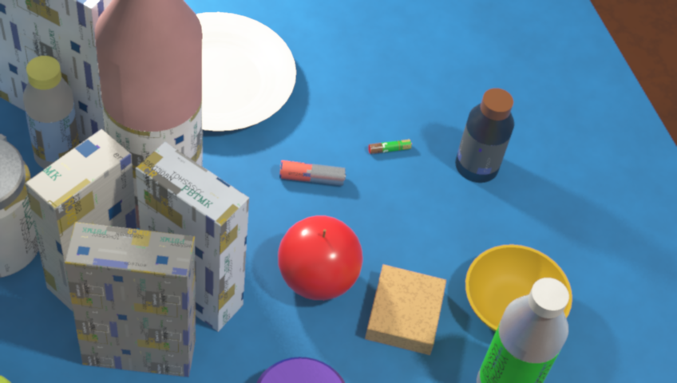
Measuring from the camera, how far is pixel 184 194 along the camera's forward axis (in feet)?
3.062

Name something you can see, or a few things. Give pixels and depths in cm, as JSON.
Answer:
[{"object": "bottle", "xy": [49, 112], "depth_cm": 107.6}]

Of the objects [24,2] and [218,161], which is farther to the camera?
[218,161]

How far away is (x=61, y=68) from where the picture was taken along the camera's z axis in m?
1.090

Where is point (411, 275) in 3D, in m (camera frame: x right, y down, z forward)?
(0.069, 0.079, 1.092)

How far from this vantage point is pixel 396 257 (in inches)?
44.39

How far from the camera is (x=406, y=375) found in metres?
1.054

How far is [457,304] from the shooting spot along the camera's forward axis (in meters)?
1.103

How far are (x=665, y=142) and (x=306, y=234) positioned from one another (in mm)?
439

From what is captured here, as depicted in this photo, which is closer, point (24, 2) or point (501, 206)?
point (24, 2)

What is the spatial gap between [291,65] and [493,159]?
0.240 m

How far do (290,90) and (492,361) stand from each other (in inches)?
14.82

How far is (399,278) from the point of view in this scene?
1088mm

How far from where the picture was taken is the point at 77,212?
954 millimetres

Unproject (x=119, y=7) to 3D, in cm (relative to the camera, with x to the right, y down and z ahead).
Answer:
(-17.4, -14.6, 91.6)

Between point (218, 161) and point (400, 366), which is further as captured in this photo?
point (218, 161)

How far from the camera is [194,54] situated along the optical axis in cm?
94.8

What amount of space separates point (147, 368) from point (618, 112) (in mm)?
586
